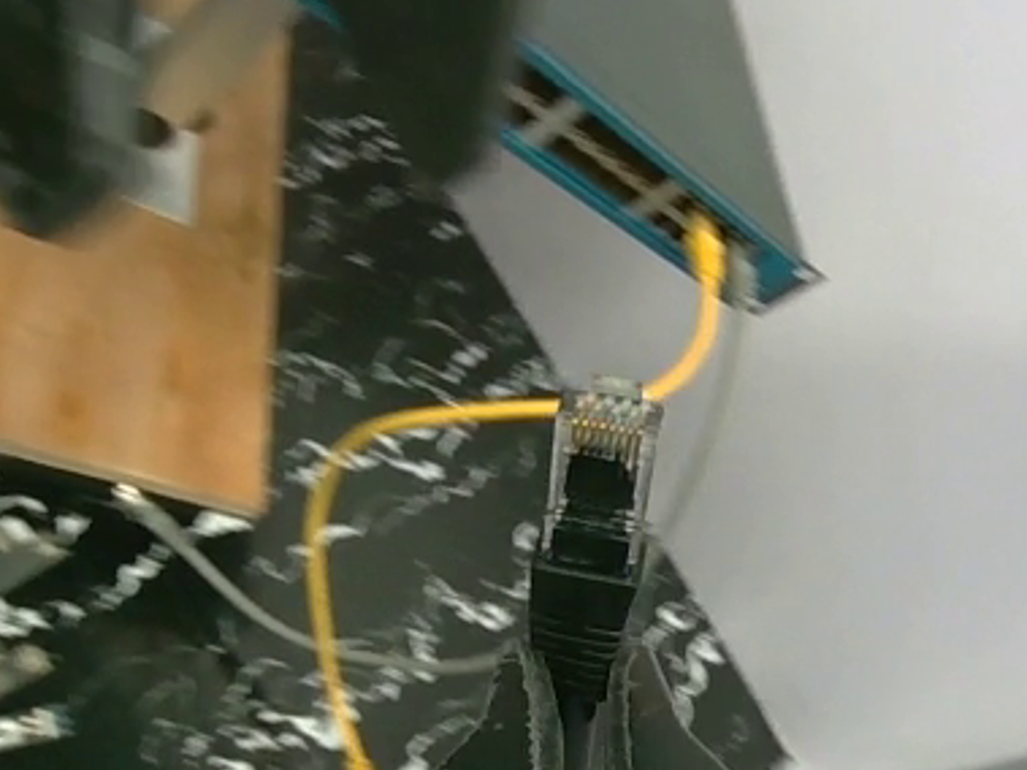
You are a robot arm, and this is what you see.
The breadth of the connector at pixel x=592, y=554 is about 1.2 centimeters.
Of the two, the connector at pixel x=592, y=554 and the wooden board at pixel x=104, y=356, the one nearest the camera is the connector.
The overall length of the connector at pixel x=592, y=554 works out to 3.8 centimeters.
